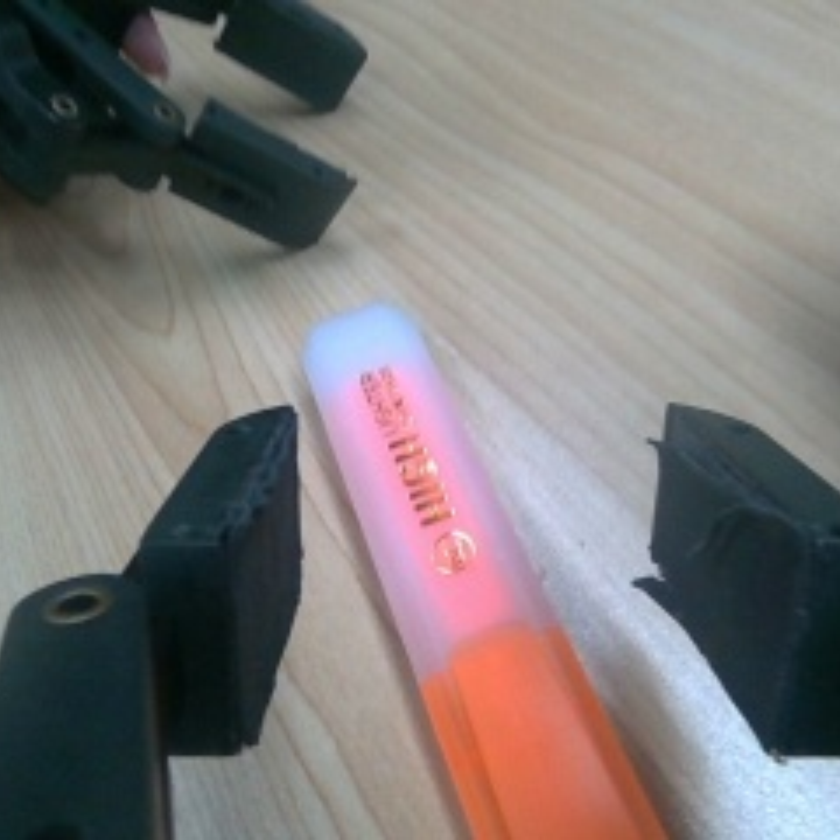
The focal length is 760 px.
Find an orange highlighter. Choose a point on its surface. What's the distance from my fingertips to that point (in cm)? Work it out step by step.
Where the fingertips would meet: at (474, 477), depth ≈ 11.2 cm
Orange highlighter: at (463, 579), depth ≈ 12.2 cm
Ahead = object depth − fingertip depth = 12.2 − 11.2 = 1.0 cm
Right of the fingertips ≈ -0.1 cm
Down from the fingertips ≈ 1.7 cm
Distance = √(ahead² + right² + down²) = √(1.0² + (-0.1)² + 1.7²) = 2.0 cm
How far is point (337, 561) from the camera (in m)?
0.14
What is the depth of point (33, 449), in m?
0.17
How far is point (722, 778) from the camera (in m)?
0.11
